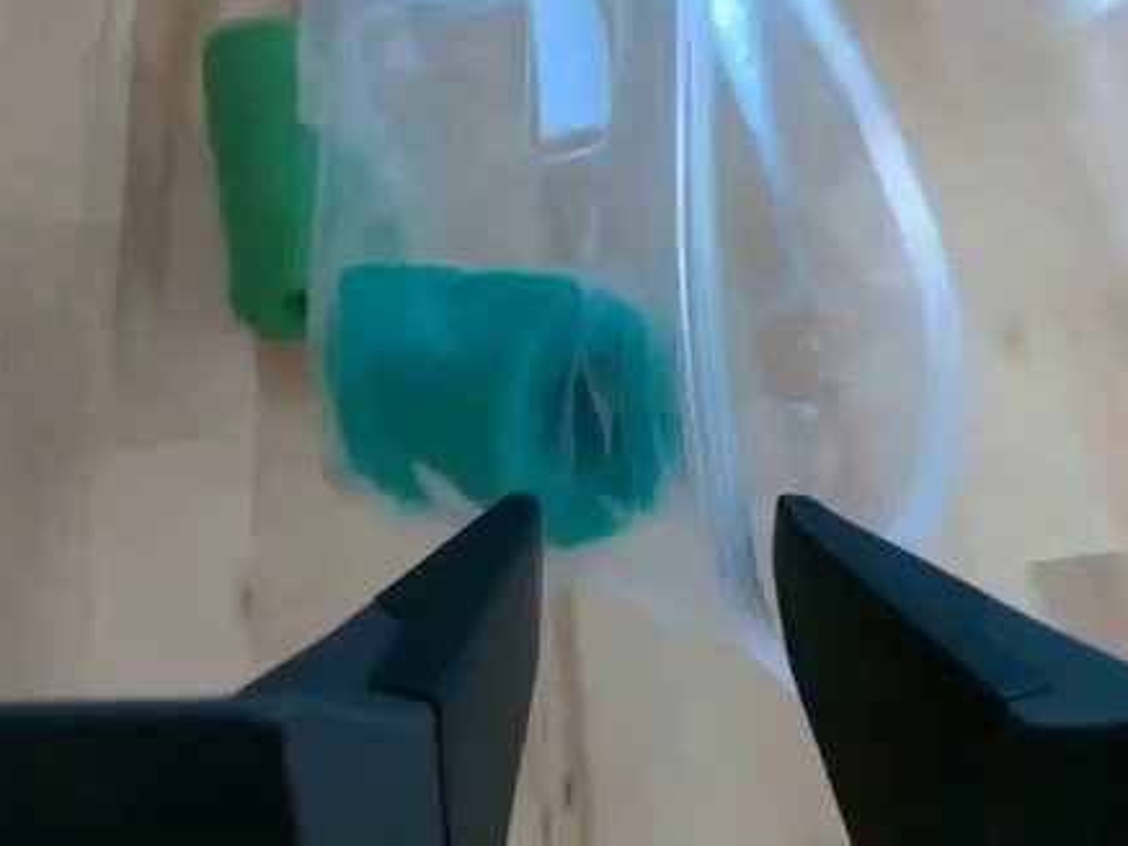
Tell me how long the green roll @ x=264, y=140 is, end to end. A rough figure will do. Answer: 107 mm
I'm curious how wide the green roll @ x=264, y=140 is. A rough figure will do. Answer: 30 mm
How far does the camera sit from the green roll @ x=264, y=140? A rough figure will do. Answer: 262 mm
